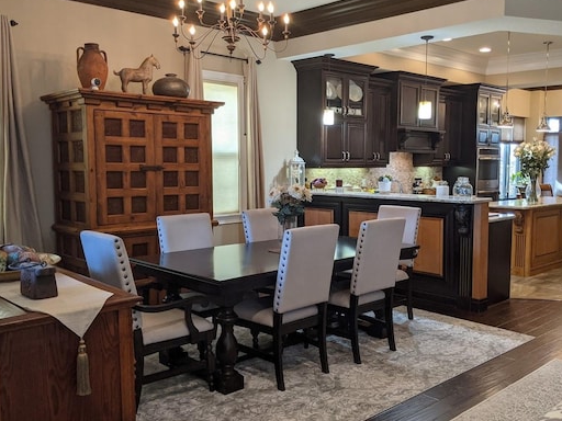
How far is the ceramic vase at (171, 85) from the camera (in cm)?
506.6
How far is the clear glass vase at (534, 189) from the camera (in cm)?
743.4
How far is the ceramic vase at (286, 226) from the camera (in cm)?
428.5
